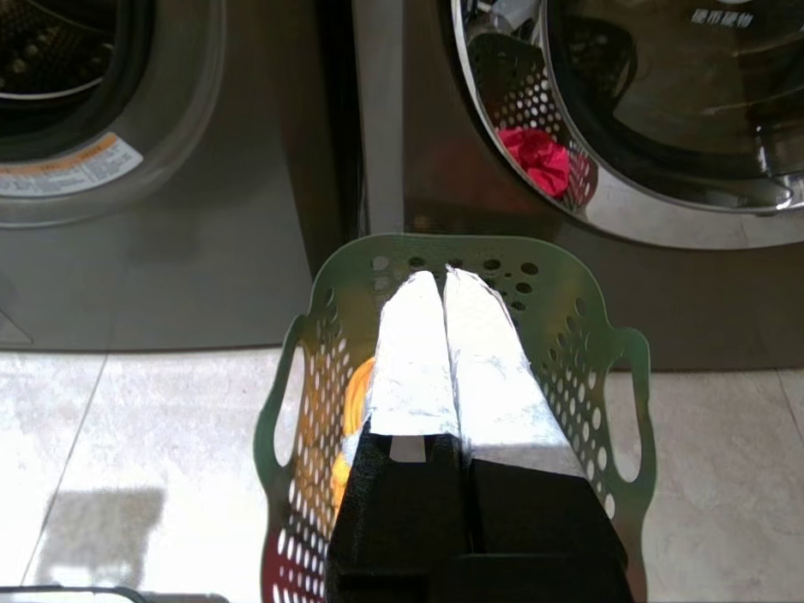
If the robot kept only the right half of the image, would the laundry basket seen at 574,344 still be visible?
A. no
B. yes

B. yes

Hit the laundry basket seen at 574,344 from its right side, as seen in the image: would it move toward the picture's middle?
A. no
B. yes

B. yes

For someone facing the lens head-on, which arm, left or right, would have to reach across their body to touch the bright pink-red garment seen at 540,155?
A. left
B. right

B. right

